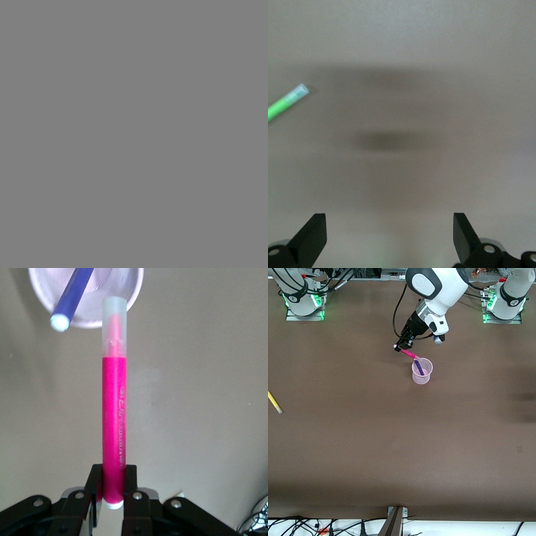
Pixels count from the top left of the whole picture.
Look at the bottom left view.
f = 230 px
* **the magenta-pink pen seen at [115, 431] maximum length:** 0.13 m
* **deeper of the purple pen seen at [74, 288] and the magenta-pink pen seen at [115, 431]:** The purple pen
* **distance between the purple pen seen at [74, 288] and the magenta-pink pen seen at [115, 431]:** 0.13 m
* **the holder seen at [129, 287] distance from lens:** 0.21 m
